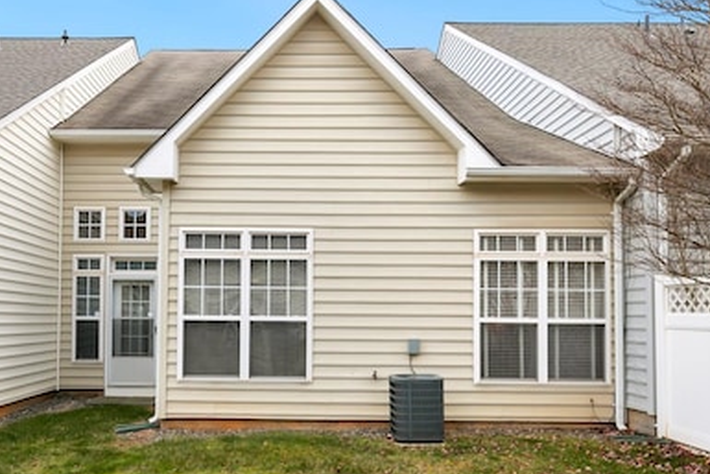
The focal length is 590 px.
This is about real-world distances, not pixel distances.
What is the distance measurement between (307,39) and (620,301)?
5246 mm

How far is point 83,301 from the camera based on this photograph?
33.6 ft

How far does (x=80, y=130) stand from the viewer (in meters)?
10.2

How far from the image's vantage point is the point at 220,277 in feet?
24.7

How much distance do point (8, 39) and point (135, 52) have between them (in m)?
2.88

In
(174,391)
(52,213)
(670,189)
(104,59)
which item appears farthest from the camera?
(104,59)

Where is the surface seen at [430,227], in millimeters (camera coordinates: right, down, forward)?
(949, -97, 7917)

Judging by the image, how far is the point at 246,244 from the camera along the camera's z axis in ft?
24.9

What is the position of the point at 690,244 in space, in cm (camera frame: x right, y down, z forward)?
(288, 9, 559)

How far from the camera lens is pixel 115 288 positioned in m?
10.3

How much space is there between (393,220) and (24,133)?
19.8 ft

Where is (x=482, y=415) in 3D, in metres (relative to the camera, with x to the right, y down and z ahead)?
(1.62, 2.32, 7.70)

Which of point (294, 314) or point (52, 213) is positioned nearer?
point (294, 314)

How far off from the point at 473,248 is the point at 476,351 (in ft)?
4.37

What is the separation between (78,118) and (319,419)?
7261 mm

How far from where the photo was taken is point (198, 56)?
1543 centimetres

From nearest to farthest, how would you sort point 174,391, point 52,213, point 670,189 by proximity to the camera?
point 670,189
point 174,391
point 52,213

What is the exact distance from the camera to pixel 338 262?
7730 millimetres

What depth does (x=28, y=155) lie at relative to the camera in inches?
361

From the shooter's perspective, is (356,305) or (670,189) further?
(356,305)

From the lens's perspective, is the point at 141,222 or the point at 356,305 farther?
the point at 141,222

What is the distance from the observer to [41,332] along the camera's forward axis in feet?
31.1

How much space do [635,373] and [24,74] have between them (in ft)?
36.6
